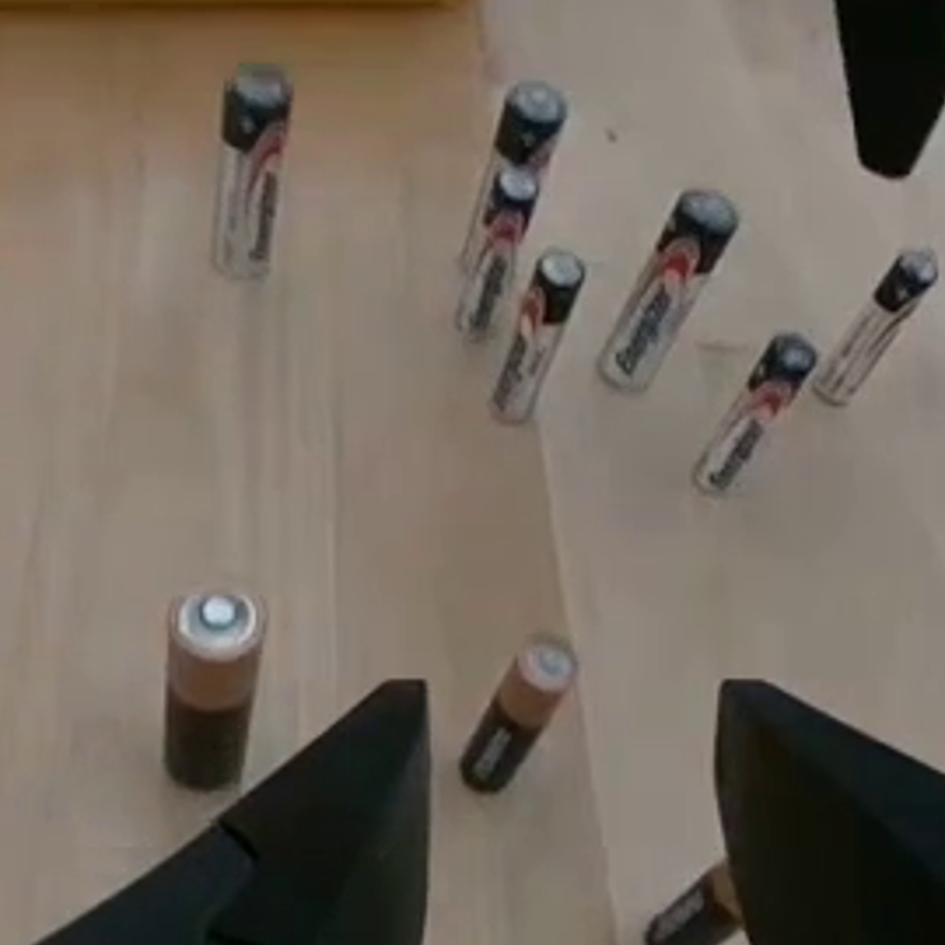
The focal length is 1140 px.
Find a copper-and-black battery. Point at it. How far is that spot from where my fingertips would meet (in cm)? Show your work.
Where the fingertips would meet: at (579, 727), depth ≈ 10.9 cm
Copper-and-black battery: at (908, 281), depth ≈ 25.7 cm
Forward = object depth - fingertip depth = 25.7 - 10.9 = 14.8 cm
Right of the fingertips ≈ 8.9 cm
Down from the fingertips ≈ -7.6 cm
Distance = √(forward² + right² + down²) = √(14.8² + 8.9² + (-7.6)²) = 18.9 cm
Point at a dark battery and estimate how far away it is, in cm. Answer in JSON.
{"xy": [708, 222], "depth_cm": 23.8}
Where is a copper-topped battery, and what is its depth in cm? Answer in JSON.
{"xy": [544, 670], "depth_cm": 17.2}
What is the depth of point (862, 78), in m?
0.235
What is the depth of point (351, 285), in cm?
27.3
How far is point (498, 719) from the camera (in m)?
0.184
